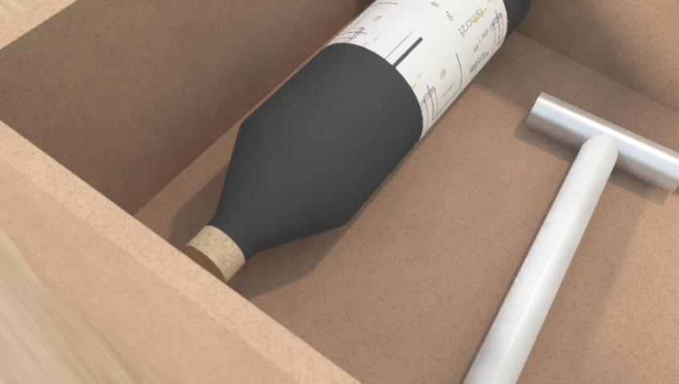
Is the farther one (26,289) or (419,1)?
(419,1)

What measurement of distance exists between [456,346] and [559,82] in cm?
24.4

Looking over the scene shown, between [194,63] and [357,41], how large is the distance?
100 mm

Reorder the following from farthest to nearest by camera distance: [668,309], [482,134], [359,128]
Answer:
1. [482,134]
2. [668,309]
3. [359,128]

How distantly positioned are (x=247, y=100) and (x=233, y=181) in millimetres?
119

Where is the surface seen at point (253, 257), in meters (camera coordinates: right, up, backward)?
(-0.054, -0.041, -0.413)

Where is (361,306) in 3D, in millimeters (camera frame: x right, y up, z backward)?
(13, -69, -399)

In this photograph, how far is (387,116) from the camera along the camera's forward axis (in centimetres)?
38.7

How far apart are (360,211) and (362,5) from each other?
0.662 feet

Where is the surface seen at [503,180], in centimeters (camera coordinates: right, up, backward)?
(11.5, 0.8, -46.1)

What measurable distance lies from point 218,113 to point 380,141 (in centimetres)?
12.5

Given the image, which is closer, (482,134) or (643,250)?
(643,250)

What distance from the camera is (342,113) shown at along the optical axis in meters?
0.372

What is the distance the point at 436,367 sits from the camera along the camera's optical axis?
0.380 metres

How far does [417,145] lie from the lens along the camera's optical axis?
47.4cm

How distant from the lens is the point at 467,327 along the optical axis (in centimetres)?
39.6

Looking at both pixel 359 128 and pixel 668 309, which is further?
pixel 668 309

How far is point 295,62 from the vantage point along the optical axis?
50.3cm

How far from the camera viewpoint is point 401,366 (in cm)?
38.0

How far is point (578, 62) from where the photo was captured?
532 mm

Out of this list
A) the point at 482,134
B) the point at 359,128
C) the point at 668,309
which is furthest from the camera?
the point at 482,134

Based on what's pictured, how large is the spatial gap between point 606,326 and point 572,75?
21.5 centimetres

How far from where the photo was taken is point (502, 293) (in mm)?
410
